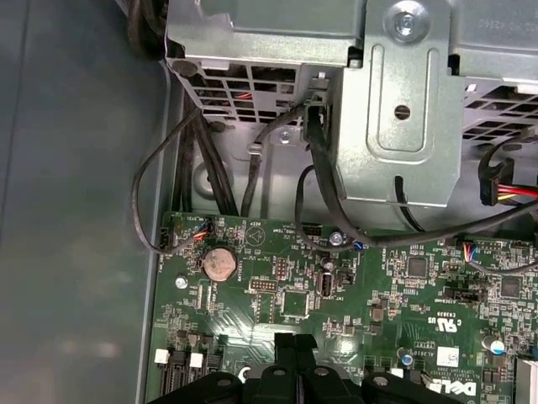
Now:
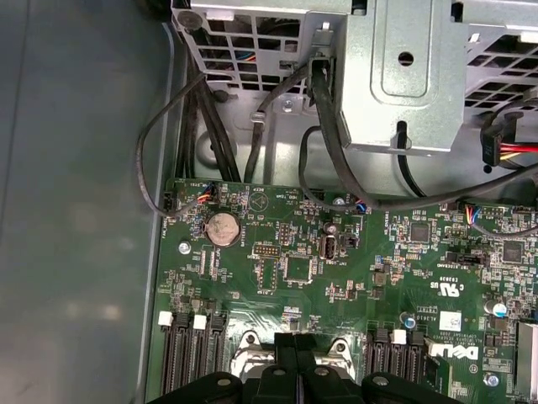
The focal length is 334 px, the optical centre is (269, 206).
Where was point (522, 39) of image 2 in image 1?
[519, 91]
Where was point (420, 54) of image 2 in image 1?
[417, 108]
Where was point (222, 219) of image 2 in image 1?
[218, 254]
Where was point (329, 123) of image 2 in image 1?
[324, 173]
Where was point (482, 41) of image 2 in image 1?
[479, 91]
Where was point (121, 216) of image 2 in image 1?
[116, 260]
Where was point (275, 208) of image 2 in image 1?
[272, 242]
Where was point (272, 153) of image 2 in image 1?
[270, 184]
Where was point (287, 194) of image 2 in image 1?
[284, 228]
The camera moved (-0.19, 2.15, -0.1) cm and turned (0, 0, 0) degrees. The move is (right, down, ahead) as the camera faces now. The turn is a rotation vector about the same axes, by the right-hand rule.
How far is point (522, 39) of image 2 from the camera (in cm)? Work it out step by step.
Same point in image 1: (519, 91)
Lens distortion: small
Corrected for the turn = (519, 91) rotated by (0, 0, 0) degrees = (519, 91)
Shift in y = 91 - 39 = 52 px
Pixels from centre = 91 - 206 = -115 px
Depth = (focal length * move down - pixels from centre * move ahead) / shift = (334 * 2.15 - (-115) * (-0.1)) / 52 = (718.1 - 11.5) / 52 = 706.6 / 52 = 13.6 cm
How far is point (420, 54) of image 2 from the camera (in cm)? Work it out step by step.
Same point in image 1: (417, 108)
Lens distortion: small
Corrected for the turn = (417, 108) rotated by (0, 0, 0) degrees = (417, 108)
Shift in y = 108 - 54 = 54 px
Pixels from centre = 108 - 206 = -98 px
Depth = (focal length * move down - pixels from centre * move ahead) / shift = (334 * 2.15 - (-98) * (-0.1)) / 54 = (718.1 - 9.8) / 54 = 708.3 / 54 = 13.1 cm
